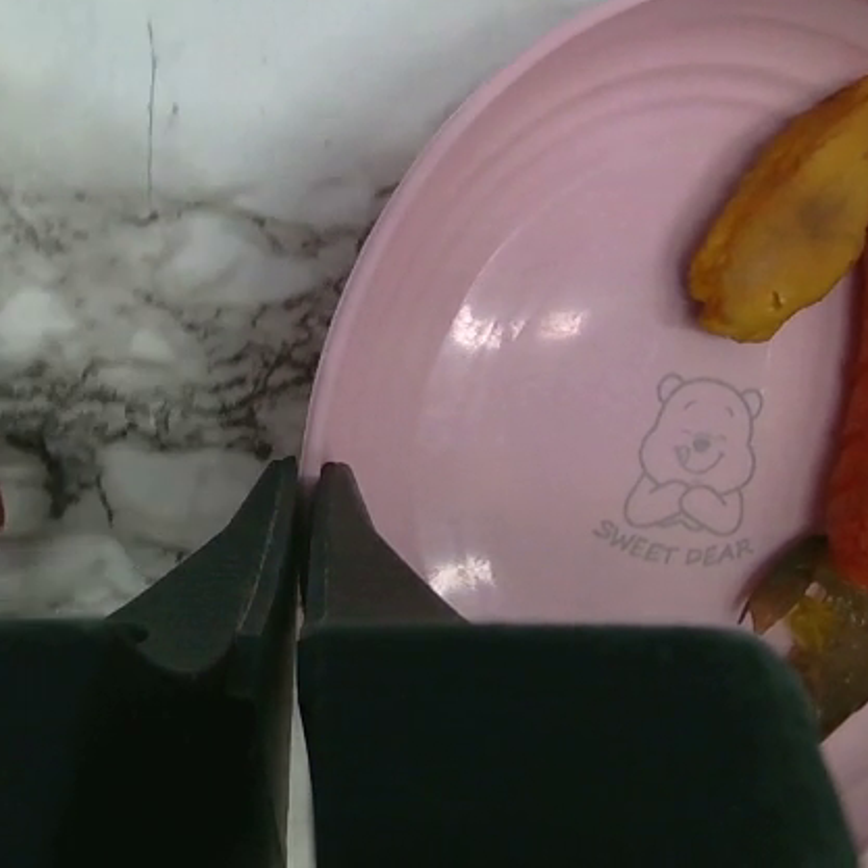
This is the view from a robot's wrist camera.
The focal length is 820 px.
Question: Which side, left or right, should the arm veer to avoid clipping the yellow wedge?
Answer: left

Question: Of the two upright gridlines in a rule-of-thirds overlay, which one, left or right, is closer to the yellow wedge?
Answer: right

